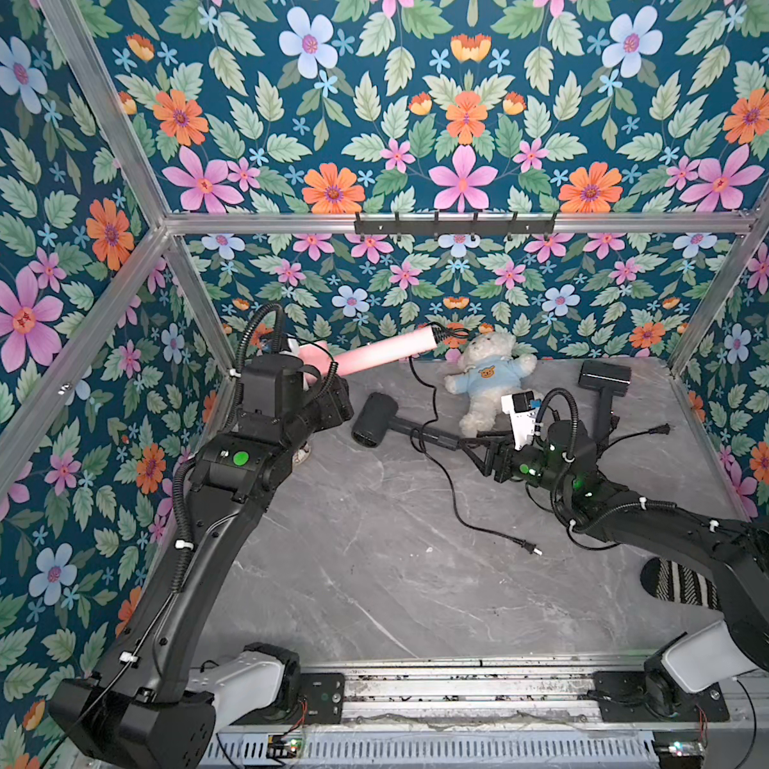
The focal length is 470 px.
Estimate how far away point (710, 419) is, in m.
1.137
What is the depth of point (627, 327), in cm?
118.1
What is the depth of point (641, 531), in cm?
58.0
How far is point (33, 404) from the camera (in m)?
0.641
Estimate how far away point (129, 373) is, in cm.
88.9
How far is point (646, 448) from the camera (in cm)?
107.0
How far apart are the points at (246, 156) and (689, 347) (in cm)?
109.7
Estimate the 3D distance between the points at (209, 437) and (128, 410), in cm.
26.1
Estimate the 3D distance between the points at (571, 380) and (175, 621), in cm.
101.8
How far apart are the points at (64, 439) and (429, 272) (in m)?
0.749
